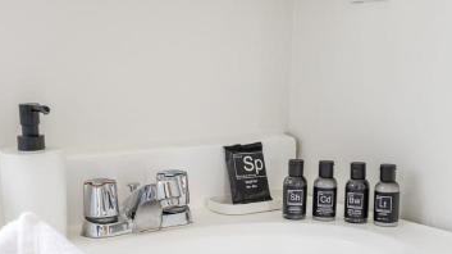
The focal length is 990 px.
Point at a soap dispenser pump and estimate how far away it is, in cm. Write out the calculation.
Pixel: (33, 172)
Edges: (24, 104), (45, 221)
Span in the image = sqrt((45 - 24)^2 + (221 - 104)^2) = 119 px
Physical span: about 13.8 cm
Depth = focal length * physical span / span in the image = 990 * 13.8 / 119 = 114.8 cm
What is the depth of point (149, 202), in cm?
123.2
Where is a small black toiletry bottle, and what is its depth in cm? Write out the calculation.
Pixel: (356, 195)
Edges: (356, 222), (359, 162)
Span in the image = sqrt((359 - 356)^2 + (222 - 162)^2) = 60 px
Physical span: about 7.7 cm
Depth = focal length * physical span / span in the image = 990 * 7.7 / 60 = 127.0 cm
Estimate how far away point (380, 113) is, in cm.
131.2
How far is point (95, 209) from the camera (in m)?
1.21
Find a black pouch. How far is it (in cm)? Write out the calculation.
Pixel: (247, 173)
Edges: (240, 144), (252, 202)
Span in the image = sqrt((252 - 240)^2 + (202 - 144)^2) = 59 px
Physical span: about 8.1 cm
Depth = focal length * physical span / span in the image = 990 * 8.1 / 59 = 135.9 cm
